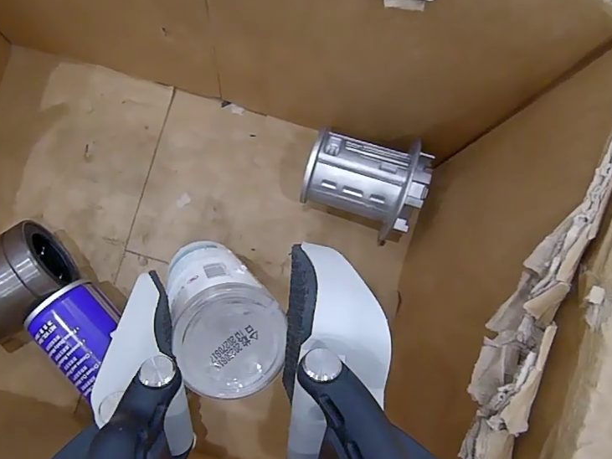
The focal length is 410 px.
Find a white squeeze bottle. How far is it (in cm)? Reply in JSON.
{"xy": [227, 319], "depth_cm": 10.7}
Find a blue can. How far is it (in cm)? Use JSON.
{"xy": [74, 322], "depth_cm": 21.4}
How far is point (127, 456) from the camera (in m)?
0.069
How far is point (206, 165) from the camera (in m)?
0.258
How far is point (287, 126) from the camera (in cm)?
25.8
